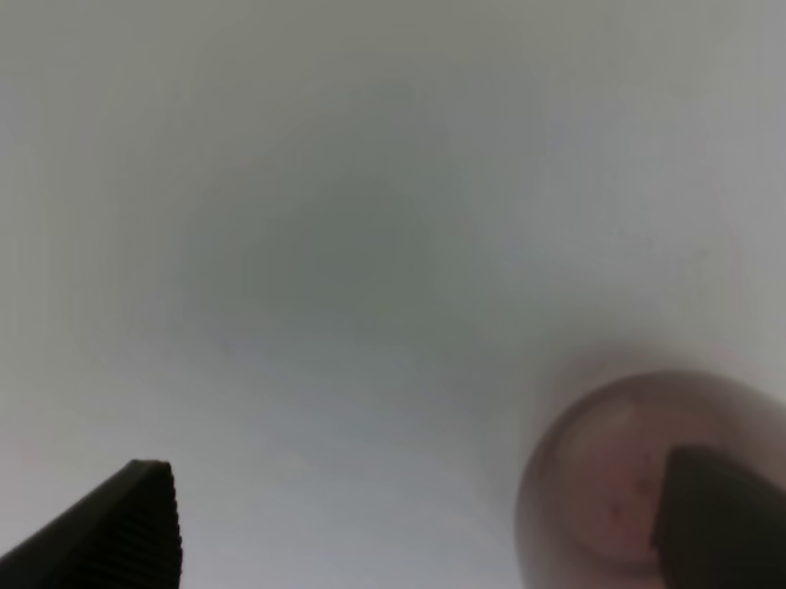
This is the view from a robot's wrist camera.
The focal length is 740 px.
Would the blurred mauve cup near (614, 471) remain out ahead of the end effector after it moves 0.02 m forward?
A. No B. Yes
B. Yes
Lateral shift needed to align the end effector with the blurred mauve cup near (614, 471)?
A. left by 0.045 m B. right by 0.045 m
B. right by 0.045 m
